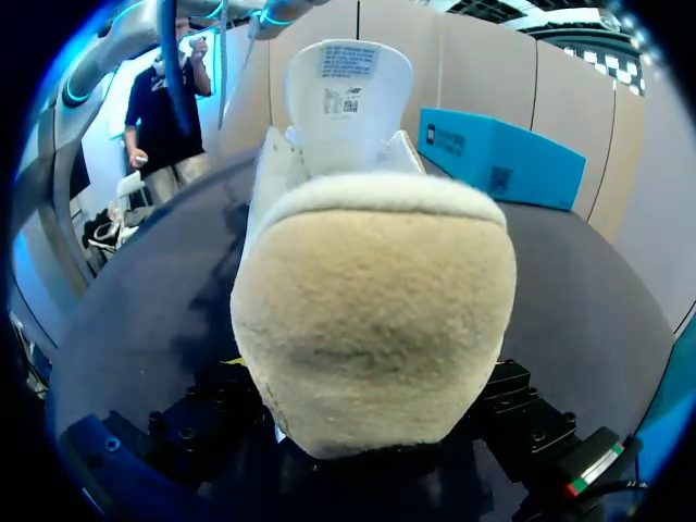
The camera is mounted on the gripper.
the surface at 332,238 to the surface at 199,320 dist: 169 mm.
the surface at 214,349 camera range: 129 mm.
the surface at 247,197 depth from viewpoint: 330 mm.
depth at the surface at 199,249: 220 mm.
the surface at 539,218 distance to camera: 310 mm.
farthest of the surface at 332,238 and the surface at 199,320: The surface at 199,320.
